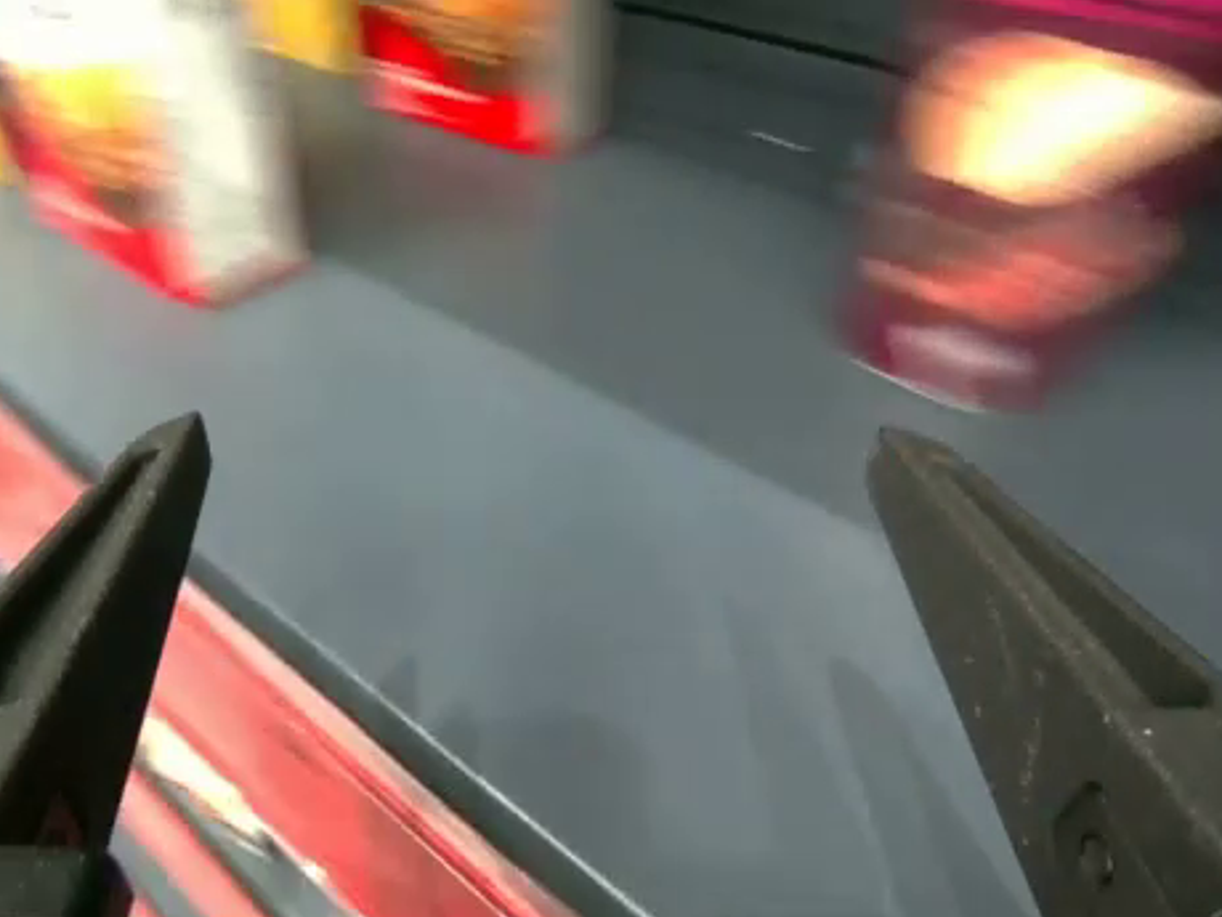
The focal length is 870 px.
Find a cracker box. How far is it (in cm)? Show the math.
Location: (482, 59)
Opposite edges: (370, 74), (604, 74)
Span in the image = 604 - 370 = 234 px
Real span ≈ 11.6 cm
Depth = focal length × real span / span in the image = 870 × 11.6 / 234 = 43.1 cm
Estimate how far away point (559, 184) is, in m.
0.356
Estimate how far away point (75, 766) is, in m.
0.082
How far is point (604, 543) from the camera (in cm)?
21.8
